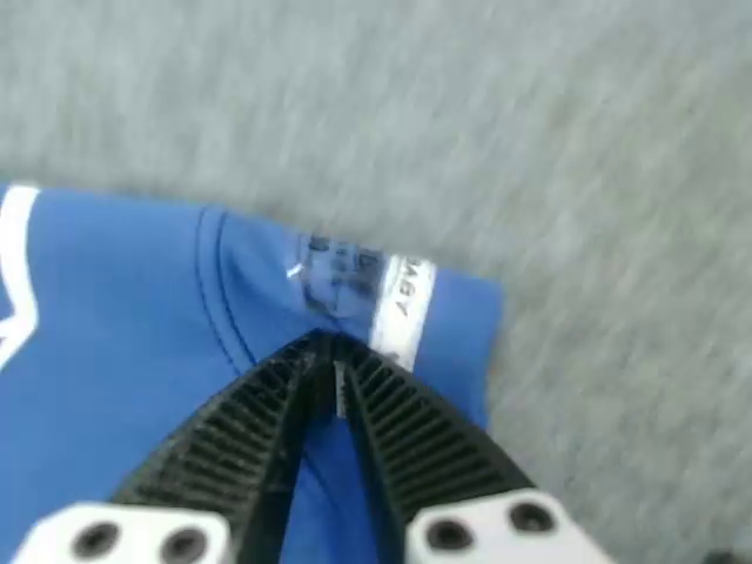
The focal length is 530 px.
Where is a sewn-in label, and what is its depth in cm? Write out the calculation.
Position in the image: (400, 302)
Edges: (377, 305), (425, 317)
Apparent size = sqrt((425 - 377)^2 + (317 - 305)^2) = 49 px
True size: about 1.1 cm
Depth = focal length * true size / apparent size = 530 * 1.1 / 49 = 11.9 cm
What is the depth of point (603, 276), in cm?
12.6
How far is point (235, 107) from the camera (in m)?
0.12
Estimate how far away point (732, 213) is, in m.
0.13
